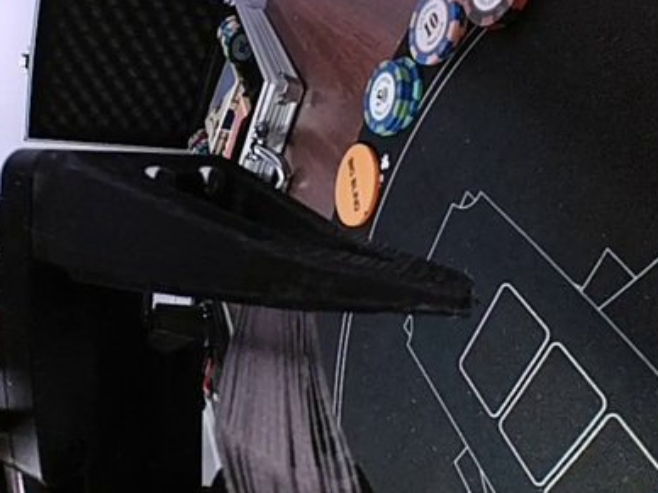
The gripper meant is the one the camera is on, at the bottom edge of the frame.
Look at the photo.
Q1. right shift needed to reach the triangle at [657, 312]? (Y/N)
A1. Y

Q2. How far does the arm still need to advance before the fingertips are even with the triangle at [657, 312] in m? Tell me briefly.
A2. 0.05 m or so.

